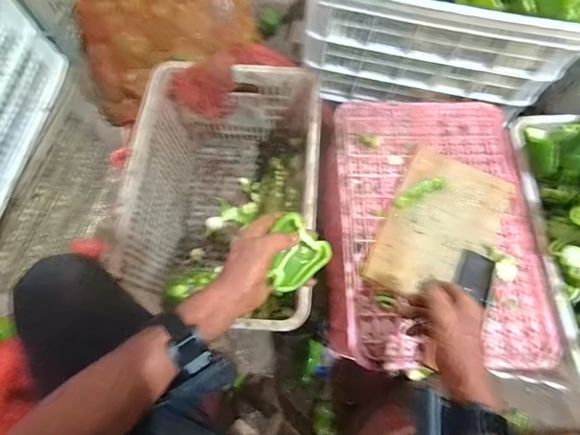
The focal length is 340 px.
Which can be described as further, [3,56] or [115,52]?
[115,52]

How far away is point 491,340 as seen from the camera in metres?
0.567

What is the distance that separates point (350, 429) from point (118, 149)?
88.1cm

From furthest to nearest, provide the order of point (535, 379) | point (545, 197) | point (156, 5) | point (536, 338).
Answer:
point (156, 5)
point (535, 379)
point (545, 197)
point (536, 338)

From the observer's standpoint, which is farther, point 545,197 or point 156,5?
point 156,5

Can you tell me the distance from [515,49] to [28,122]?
90.6 cm

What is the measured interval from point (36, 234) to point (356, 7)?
2.650 feet

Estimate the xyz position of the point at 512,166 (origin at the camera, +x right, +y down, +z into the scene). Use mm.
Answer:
(429, -99, 655)

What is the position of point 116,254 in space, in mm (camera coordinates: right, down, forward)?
(-305, 66, 588)

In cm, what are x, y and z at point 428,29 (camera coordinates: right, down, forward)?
(25.9, -35.2, 63.2)

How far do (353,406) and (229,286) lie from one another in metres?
0.536

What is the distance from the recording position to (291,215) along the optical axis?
1.471ft

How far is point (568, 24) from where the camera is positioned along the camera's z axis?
56.6 cm

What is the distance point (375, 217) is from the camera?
2.063 feet

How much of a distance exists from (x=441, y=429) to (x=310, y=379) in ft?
1.402

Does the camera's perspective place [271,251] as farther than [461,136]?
No

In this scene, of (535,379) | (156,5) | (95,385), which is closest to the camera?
(95,385)

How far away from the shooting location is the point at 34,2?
2.802 ft

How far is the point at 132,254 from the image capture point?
638 millimetres

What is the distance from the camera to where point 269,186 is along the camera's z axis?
0.867 meters

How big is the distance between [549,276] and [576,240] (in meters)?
0.075

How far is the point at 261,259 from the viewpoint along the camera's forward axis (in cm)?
38.0

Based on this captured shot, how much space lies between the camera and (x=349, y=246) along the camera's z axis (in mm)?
609
